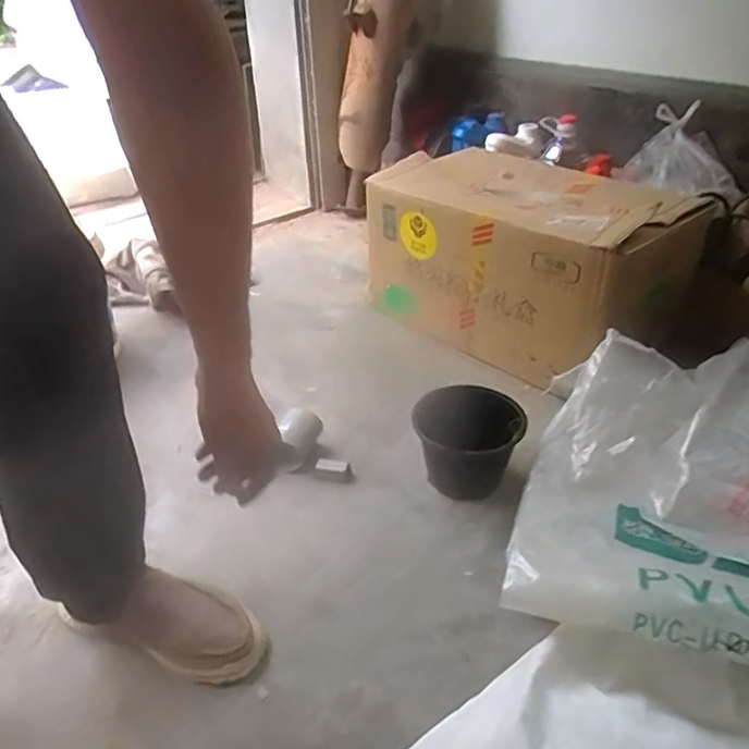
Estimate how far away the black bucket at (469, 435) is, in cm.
97.2
